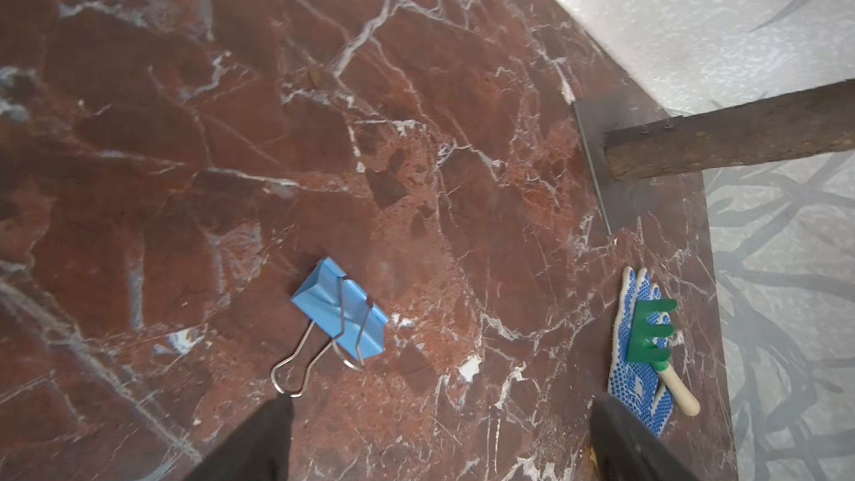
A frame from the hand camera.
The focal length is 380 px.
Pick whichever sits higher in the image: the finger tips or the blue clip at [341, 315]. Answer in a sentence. The blue clip at [341, 315] is higher in the image.
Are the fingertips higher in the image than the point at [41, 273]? No.
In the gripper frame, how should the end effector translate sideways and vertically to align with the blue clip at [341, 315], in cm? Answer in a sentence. Go 4.8 centimetres to the left and 4.1 centimetres down.
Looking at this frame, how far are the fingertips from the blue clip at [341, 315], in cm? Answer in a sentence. It measures 10.2 centimetres.
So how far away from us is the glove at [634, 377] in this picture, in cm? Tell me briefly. Maybe 39.4 centimetres.
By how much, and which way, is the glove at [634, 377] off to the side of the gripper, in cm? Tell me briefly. From here, 20.5 centimetres to the right.
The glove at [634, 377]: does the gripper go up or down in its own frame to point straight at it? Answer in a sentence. For pointing at the glove at [634, 377], the required vertical shift in the end effector's frame is down.
